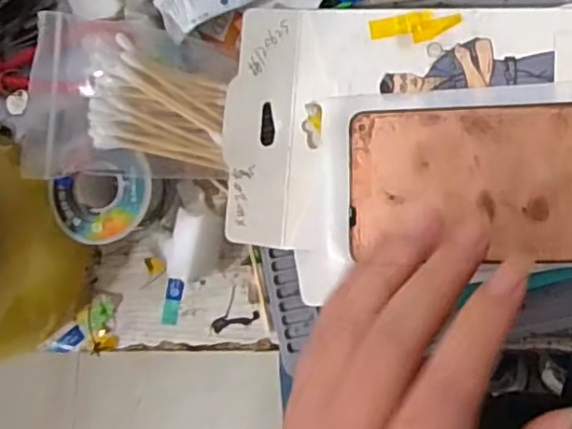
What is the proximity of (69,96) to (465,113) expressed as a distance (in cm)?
18.8

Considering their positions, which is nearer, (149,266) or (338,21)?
(338,21)

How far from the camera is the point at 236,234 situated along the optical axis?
1.057 ft

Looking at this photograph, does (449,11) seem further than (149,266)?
No

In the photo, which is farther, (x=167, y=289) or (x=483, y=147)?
(x=167, y=289)

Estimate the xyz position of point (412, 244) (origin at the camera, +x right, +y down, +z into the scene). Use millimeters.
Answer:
(49, 11, 243)

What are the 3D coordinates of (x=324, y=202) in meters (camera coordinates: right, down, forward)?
(0.020, -0.007, 0.310)

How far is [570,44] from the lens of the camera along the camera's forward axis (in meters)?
0.274

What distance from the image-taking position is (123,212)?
1.082 ft

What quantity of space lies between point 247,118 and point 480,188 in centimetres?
11.8

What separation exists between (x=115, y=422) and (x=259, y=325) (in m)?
1.048

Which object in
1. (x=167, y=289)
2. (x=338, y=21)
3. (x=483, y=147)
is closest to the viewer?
(x=483, y=147)

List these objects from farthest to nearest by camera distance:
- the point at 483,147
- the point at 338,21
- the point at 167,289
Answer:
1. the point at 167,289
2. the point at 338,21
3. the point at 483,147

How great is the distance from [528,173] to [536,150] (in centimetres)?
1.1

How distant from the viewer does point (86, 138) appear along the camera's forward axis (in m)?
0.325

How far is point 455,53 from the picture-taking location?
0.957ft

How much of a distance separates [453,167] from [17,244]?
210 mm

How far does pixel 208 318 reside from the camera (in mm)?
344

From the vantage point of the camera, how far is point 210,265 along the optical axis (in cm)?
33.2

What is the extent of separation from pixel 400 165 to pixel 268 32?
9.6cm

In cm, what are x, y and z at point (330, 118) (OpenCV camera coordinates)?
(2.3, -4.7, 31.1)

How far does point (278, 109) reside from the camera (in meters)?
0.319

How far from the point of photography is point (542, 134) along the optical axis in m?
0.275
